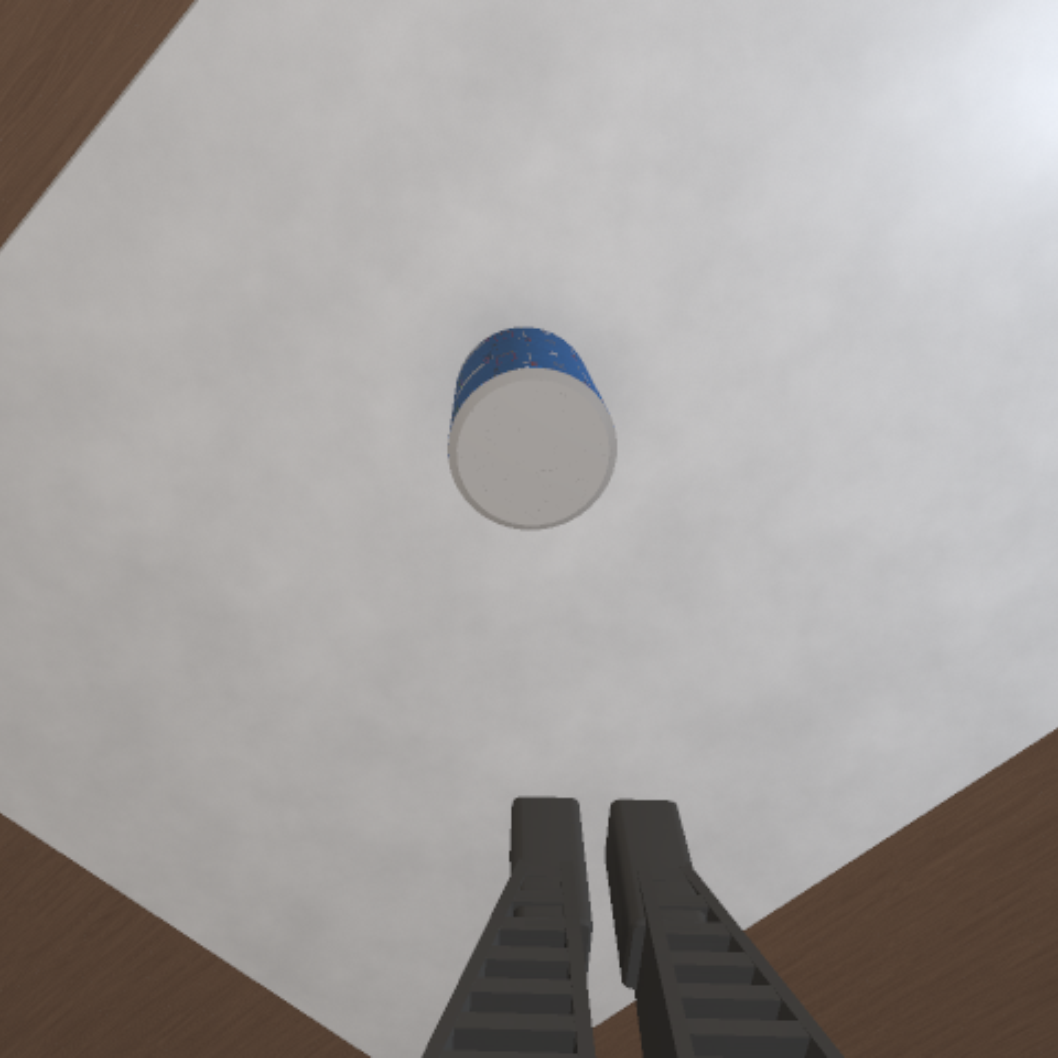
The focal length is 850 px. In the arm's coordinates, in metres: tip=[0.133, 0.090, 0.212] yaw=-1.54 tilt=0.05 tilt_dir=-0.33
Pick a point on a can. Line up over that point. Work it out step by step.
Can: pixel (530, 430)
Where the gripper would land: (524, 415)
Gap right in the image ~ 0.003 m
Gap up in the image ~ -0.007 m
Image right, in the arm's axes = (cos(yaw), sin(yaw)) = (cos(-1.54), sin(-1.54)) = (0.031, -1.000)
Image up, in the arm's axes = (-sin(yaw), cos(yaw)) = (1.000, 0.031)
Move = gap right * image right + gap up * image up = 0.003 * (0.031, -1.000) + (-0.007) * (1.000, 0.031) = (-0.007, -0.003) m
Goal = tip + move = (0.133, 0.090) + (-0.007, -0.003) = (0.126, 0.087) m
Distance to move = sqrt((-0.007)**2 + (-0.003)**2) = 0.008 m
Lined up before the move (within 0.02 m)? 0.008 < 0.02, so yes
